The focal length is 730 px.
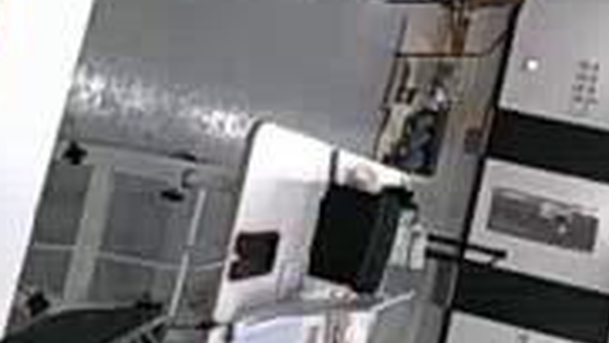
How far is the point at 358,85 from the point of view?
3.88 meters

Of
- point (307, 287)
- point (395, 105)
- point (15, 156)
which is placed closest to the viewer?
point (15, 156)

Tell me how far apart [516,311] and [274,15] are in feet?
22.72

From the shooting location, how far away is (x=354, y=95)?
3.88 metres

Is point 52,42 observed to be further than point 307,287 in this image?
No

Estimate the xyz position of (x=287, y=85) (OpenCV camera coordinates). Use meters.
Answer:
(-0.059, -0.360, 3.077)

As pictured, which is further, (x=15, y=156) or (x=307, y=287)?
(x=307, y=287)

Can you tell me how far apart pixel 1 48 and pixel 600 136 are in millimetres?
8731

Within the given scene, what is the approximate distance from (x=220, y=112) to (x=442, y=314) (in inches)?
275.13

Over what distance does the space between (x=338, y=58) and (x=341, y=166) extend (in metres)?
2.04

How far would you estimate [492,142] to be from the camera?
8.76 meters

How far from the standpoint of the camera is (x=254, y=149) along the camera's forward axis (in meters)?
1.18

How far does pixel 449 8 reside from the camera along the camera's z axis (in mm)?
5116

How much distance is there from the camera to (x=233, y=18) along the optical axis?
255.1 cm

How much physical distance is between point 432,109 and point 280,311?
13.997 ft

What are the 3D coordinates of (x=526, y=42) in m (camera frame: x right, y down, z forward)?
(2.696, -1.575, 8.496)

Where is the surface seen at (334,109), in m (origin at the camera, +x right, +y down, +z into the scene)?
(0.161, -0.311, 3.632)

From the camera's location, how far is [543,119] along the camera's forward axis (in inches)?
337.74

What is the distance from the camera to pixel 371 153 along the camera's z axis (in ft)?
14.36

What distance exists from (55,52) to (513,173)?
8.56 metres

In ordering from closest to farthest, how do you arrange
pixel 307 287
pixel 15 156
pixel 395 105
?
1. pixel 15 156
2. pixel 307 287
3. pixel 395 105

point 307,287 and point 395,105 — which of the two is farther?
point 395,105

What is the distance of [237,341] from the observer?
4.099 ft
